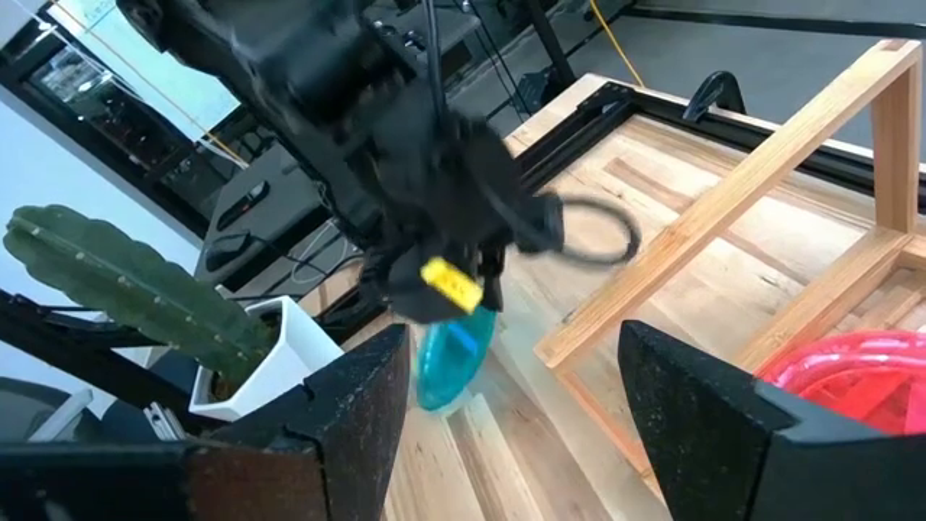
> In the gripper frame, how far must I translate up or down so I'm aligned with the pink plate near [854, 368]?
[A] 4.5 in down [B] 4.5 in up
[A] 4.5 in down
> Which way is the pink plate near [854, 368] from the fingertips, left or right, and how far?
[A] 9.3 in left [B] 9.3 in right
[B] 9.3 in right
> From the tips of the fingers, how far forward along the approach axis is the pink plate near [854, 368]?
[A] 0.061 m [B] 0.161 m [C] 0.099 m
[B] 0.161 m
